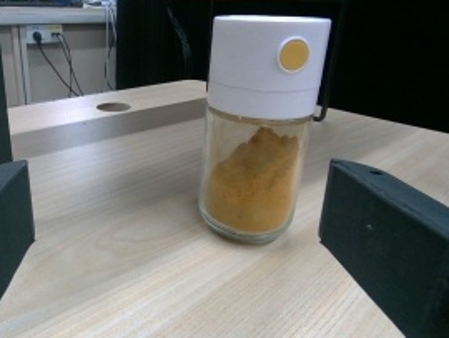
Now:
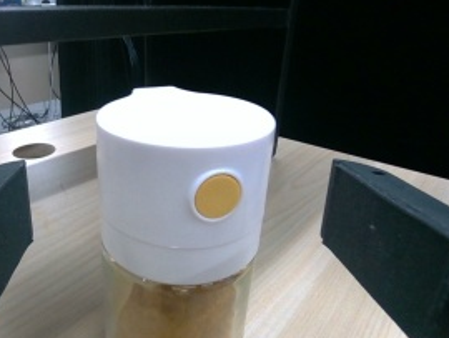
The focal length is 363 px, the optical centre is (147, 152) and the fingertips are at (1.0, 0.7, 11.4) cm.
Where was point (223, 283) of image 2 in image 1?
[293, 123]
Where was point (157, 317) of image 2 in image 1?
[246, 145]
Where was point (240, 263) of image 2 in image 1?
[304, 111]
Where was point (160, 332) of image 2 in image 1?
[247, 158]
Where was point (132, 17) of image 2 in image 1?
out of view
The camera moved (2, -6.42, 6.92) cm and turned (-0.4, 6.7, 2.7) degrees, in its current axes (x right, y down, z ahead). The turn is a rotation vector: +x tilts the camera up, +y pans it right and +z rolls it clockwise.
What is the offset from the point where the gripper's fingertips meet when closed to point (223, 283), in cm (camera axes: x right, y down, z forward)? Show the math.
In image 1: (293, 123)
Lens distortion: small
With the camera's turn undone = (293, 123) rotated by (0.4, -6.7, -2.7) degrees = (244, 116)
Parallax in y = 116 - 283 = -167 px
Pixels from centre = 116 - 152 = -36 px
Depth = (focal length · move down - pixels from centre · move ahead) / parallax = (363 · (-6.42) - (-36) · 6.92) / (-167) = (-2330.46 - (-249.12)) / (-167) = -2081.34 / (-167) = 12.5 cm
Right of the camera = (x - centre x) · depth / focal length = (223 - 147) · 12.5 / 363 = 2.6 cm
Down from the camera = (y - centre y) · depth / focal length = (283 - 152) · 12.5 / 363 = 4.5 cm
From the fingertips = (right, down, depth) - fingertips = (2.6, 4.5, 12.5) - (1.0, 0.7, 11.4) = (1.6, 3.8, 1.1) cm
Between the fingers? no
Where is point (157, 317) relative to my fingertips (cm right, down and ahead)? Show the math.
In image 1: (246, 145)
Lens distortion: small
With the camera's turn undone = (246, 145) rotated by (0.4, -6.7, -2.7) degrees = (201, 139)
Parallax in y = 139 - 317 = -178 px
Pixels from centre = 139 - 152 = -13 px
Depth = (focal length · move down - pixels from centre · move ahead) / parallax = (363 · (-6.42) - (-13) · 6.92) / (-178) = (-2330.46 - (-89.96)) / (-178) = -2240.5 / (-178) = 12.6 cm
Right of the camera = (x - centre x) · depth / focal length = (157 - 147) · 12.6 / 363 = 0.3 cm
Down from the camera = (y - centre y) · depth / focal length = (317 - 152) · 12.6 / 363 = 5.7 cm
From the fingertips = (right, down, depth) - fingertips = (0.3, 5.7, 12.6) - (1.0, 0.7, 11.4) = (-0.7, 5.0, 1.2) cm
Between the fingers? no
